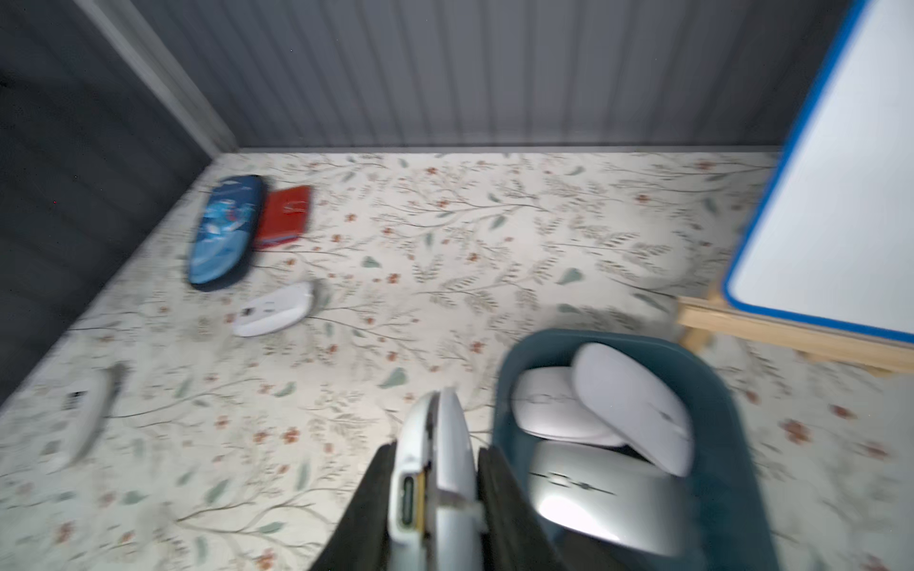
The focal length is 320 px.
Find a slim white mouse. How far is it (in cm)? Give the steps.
Position in the image: (623, 393)
Edges: (616, 431), (660, 379)
Span in pixels = sqrt((660 - 616)^2 + (431 - 379)^2) = 68 px
True span ≈ 5.5 cm
Depth = focal length * true span / span in pixels = 320 * 5.5 / 68 = 25.9 cm
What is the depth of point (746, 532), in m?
0.199
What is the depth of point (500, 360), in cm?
33.8
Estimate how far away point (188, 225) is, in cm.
58.5
